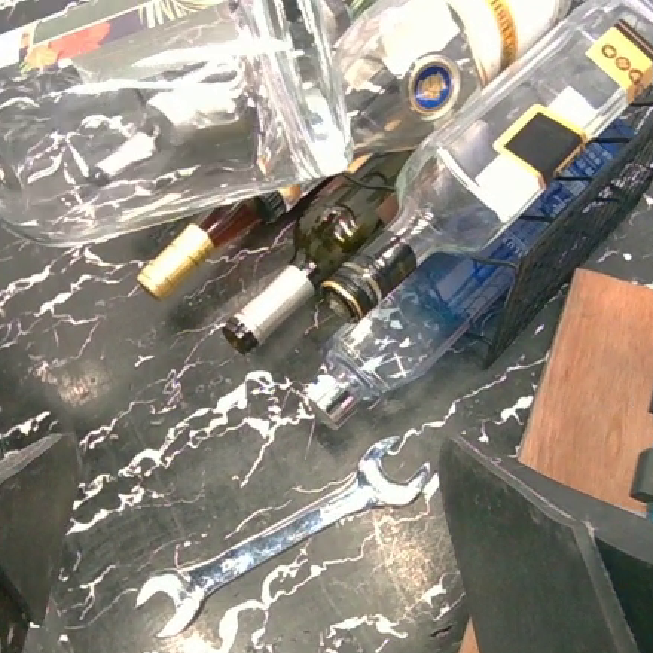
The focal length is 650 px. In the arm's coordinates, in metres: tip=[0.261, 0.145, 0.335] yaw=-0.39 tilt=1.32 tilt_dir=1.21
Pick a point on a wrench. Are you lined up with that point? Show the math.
Wrench: pixel (188, 583)
Going straight down, the gripper lands at: (320, 591)
Gap right in the image ≈ -0.093 m
Gap up in the image ≈ 0.007 m
Image right, in the arm's axes = (cos(yaw), sin(yaw)) = (cos(-0.39), sin(-0.39)) = (0.925, -0.380)
Image up, in the arm's axes = (-sin(yaw), cos(yaw)) = (0.380, 0.925)
Move = gap right * image right + gap up * image up = -0.093 * (0.925, -0.380) + 0.007 * (0.380, 0.925) = (-0.083, 0.042) m
Target = tip + move = (0.261, 0.145) + (-0.083, 0.042) = (0.178, 0.187) m
Distance to move = sqrt((-0.083)^2 + 0.042^2) = 0.093 m
Lined up (within 0.02 m)? 0.093 >= 0.02, so no
